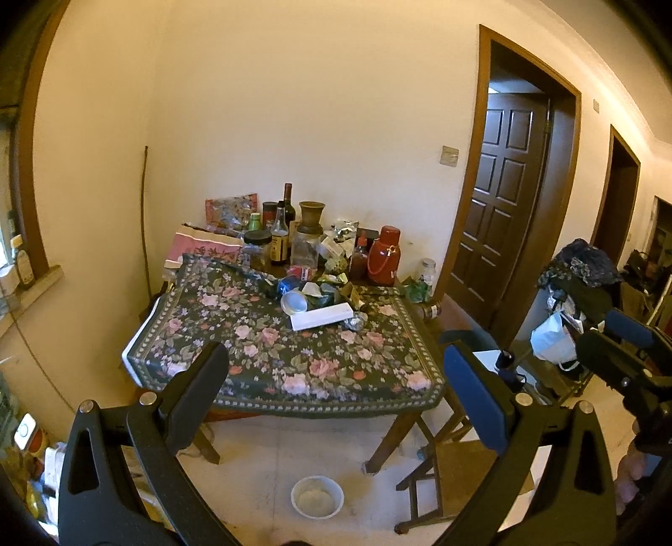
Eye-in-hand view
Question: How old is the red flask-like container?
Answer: The photo can't show how old it is, so I can't tell.

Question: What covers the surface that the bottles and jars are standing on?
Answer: A dark tablecloth with a floral pattern covers it.

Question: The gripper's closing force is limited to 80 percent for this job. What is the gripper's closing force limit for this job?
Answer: 80 percent

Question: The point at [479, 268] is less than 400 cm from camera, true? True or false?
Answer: True.

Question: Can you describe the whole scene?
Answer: A cluttered table stands against a pale wall in a room, with bottles, jars and other items crowded toward its back. A dark paneled door is to the right, and a white bowl sits on the floor in front. Two dark gripper fingers reach in from the bottom of the view.

